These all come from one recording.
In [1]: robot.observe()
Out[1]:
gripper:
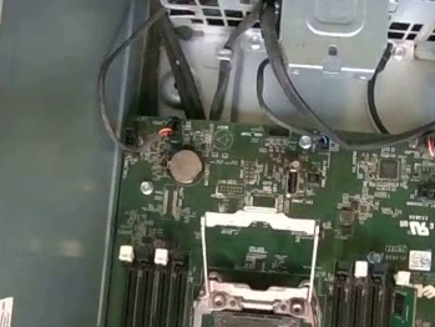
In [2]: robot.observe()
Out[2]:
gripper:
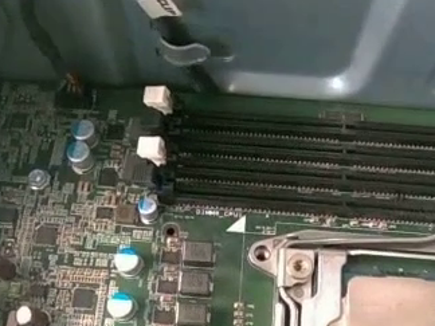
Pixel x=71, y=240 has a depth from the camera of 7.2 inches.
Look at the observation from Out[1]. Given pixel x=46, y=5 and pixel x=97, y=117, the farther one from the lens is pixel x=97, y=117.
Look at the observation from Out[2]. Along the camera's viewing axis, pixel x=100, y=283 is 7.0 inches out.
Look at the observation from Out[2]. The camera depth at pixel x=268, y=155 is 7.7 inches.
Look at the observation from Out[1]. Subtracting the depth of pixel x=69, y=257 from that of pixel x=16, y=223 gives -1.9 inches.
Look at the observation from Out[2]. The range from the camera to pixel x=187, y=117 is 7.8 inches.
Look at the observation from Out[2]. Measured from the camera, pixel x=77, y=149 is 7.5 inches away.
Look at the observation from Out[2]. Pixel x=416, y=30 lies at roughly 6.7 inches from the camera.
